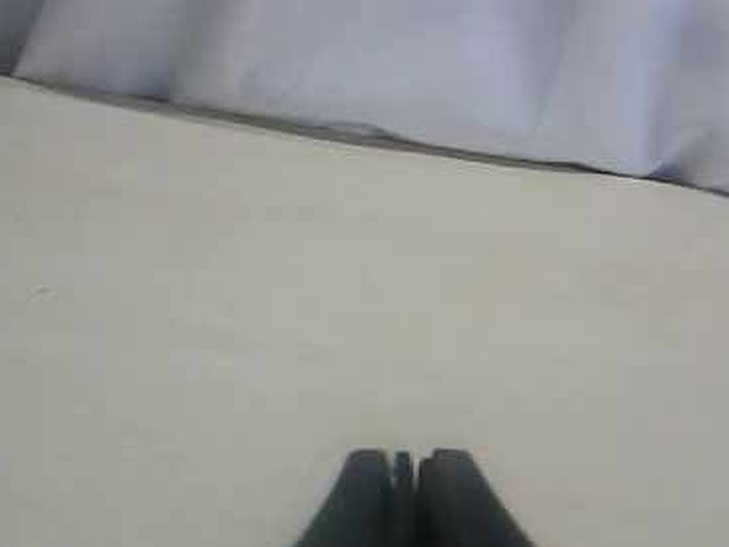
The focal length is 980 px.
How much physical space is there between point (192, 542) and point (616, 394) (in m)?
0.21

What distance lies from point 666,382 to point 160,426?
0.783 feet

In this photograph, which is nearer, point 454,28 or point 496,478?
point 496,478

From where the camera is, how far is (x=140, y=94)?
0.63 meters

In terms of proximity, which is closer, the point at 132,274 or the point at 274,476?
the point at 274,476

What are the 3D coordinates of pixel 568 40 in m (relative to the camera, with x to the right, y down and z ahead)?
(0.124, -0.142, 0.600)

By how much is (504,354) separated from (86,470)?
19.9cm

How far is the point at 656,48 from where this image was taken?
60.0cm

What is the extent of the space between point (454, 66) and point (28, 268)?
28.1 centimetres

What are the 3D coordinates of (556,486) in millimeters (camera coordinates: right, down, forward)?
(78, 87, 394)

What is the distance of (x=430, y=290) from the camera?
504mm

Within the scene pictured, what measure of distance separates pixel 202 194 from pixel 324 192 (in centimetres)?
7.1

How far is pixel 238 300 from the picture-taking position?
0.47 metres

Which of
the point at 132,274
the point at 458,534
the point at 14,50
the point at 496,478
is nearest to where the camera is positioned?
the point at 458,534

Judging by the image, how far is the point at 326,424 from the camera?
40.5 centimetres

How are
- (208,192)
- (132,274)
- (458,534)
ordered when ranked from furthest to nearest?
(208,192) → (132,274) → (458,534)

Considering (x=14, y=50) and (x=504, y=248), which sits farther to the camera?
(x=14, y=50)

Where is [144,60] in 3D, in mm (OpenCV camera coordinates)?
(-133, -129, 614)

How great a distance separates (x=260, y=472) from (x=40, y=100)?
1.099 feet

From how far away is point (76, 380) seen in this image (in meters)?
0.40

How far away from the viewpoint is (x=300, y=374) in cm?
43.0

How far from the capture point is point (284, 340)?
44.9 cm

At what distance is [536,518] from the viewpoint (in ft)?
1.24
